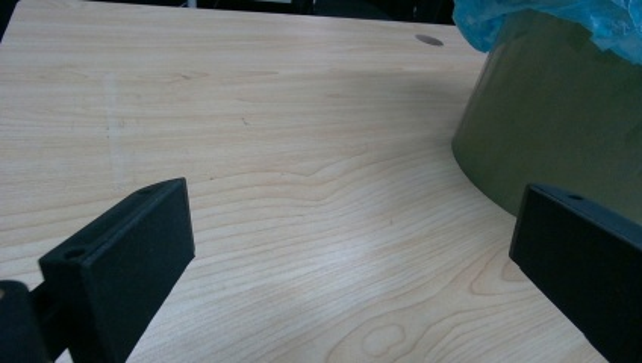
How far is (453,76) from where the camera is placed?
448 mm

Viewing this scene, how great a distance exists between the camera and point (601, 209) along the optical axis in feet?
0.242

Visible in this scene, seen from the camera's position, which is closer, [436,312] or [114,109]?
[436,312]

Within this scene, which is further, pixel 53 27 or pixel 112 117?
pixel 53 27

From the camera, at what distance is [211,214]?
0.196m

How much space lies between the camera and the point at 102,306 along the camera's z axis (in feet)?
0.187

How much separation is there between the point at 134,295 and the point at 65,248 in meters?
0.016

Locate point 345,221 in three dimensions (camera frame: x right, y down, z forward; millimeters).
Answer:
(16, 26, 212)

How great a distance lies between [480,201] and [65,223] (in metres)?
0.272

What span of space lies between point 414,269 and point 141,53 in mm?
323

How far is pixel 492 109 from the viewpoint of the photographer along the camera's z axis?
245mm

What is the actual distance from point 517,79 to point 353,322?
192 millimetres

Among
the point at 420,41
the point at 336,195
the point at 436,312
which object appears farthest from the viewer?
the point at 420,41

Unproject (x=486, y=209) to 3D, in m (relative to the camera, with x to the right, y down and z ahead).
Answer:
(0.126, 0.021, 0.248)

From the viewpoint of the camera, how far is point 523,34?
216 millimetres

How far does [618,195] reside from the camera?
0.213m

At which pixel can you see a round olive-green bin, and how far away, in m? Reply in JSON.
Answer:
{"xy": [554, 127], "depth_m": 0.210}

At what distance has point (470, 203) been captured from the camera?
0.823ft
